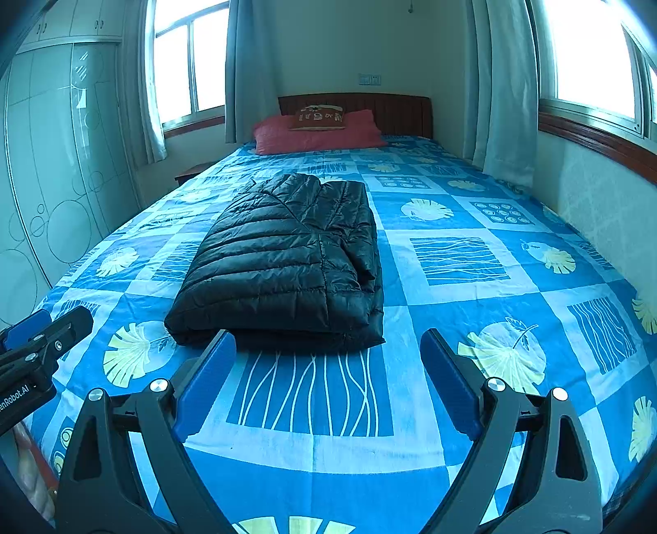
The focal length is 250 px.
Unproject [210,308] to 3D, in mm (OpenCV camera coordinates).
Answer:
(-126, 45, 246)

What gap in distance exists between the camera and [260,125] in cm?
160.5

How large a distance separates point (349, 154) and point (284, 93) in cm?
97.4

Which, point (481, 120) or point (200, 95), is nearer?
point (481, 120)

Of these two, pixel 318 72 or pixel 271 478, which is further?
pixel 318 72

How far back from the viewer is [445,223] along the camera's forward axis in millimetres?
539

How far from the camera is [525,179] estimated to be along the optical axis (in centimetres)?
60.8

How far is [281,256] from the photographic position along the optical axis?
280 mm

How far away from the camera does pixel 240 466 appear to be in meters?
0.16

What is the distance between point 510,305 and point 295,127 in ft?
5.16

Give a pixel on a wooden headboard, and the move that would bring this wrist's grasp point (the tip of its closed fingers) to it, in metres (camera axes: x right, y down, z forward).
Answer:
[394,111], offset (0.498, -1.213, 1.486)

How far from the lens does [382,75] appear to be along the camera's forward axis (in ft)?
4.98

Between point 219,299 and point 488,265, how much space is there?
43.5cm

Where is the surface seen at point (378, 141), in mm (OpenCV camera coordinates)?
(314, -790, 1436)

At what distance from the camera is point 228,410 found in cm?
21.4

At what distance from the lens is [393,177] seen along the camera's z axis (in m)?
0.84

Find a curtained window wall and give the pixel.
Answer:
(596,173)

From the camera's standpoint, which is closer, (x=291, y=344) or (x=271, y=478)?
(x=271, y=478)

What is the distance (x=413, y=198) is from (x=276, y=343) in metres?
0.57
